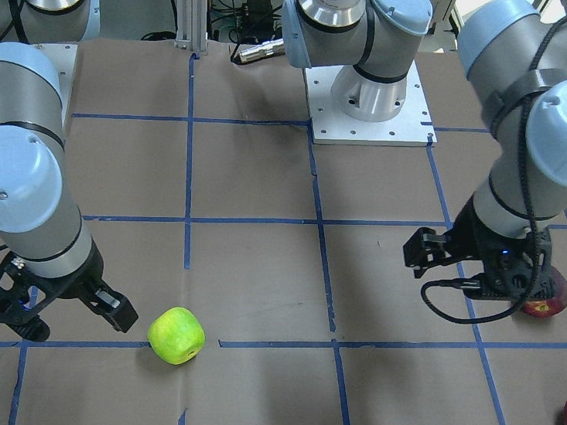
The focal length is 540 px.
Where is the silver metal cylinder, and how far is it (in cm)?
(260, 50), 117.5 cm
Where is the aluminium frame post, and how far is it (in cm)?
(190, 5), 109.9 cm
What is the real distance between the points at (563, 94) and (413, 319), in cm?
52.3
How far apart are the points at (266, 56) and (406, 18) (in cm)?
34.5
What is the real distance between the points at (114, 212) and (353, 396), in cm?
51.7
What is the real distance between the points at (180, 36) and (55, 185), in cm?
82.7
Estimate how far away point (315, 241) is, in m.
0.96
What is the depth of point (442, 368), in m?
0.86
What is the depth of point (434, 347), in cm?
86.9
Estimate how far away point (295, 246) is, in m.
0.95
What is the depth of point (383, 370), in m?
0.84
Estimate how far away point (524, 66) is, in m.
0.47
